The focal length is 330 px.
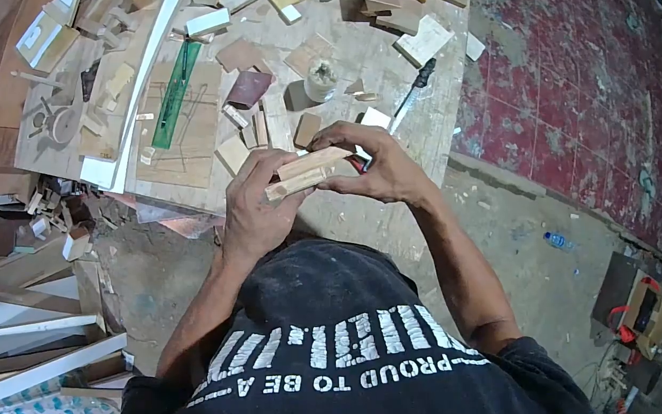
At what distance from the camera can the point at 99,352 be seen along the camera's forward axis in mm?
1300

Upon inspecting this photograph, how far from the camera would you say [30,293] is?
3.568ft

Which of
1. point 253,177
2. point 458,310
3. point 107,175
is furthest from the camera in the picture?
point 107,175

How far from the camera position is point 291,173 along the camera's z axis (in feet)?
1.21

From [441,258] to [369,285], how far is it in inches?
4.66

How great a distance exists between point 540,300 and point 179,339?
1884mm

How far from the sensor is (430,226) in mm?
401

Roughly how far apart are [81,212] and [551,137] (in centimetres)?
239.5

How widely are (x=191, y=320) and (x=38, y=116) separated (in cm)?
60.6

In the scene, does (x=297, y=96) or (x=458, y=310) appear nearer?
(x=458, y=310)

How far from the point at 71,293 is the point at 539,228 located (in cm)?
253.2

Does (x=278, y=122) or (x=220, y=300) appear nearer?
(x=220, y=300)

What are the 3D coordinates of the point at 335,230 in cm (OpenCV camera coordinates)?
(1.1, 5.0, 70.7)

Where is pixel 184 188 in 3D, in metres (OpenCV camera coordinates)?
(-0.316, -0.047, 0.666)

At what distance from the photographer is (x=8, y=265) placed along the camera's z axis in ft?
3.21

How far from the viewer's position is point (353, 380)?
0.22 meters

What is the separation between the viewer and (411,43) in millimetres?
665

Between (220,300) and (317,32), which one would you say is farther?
(317,32)

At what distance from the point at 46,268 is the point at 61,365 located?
1.653 feet

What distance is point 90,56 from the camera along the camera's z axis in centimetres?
61.9

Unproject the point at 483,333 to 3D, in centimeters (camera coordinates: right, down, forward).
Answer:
(20.7, 15.8, 37.8)

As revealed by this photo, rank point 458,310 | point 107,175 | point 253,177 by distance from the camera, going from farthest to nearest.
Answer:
point 107,175 → point 458,310 → point 253,177

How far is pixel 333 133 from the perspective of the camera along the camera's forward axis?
36.1cm
